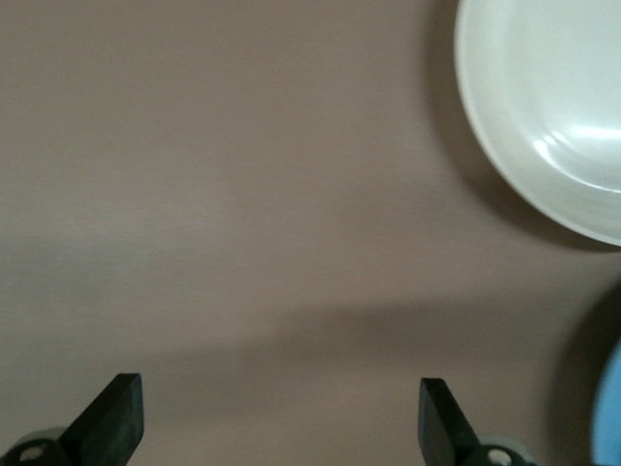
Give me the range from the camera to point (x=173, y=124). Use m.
Somewhere near 0.257 meters.
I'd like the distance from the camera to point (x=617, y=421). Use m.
Maybe 0.242 meters.
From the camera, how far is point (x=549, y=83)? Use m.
0.243 meters or so.
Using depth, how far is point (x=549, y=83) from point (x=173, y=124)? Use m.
The distance is about 0.202 meters.
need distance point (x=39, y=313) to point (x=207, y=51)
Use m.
roughly 0.173 meters
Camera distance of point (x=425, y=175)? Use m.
Depth: 0.252 meters.
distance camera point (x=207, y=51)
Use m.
About 0.255 meters from the camera.
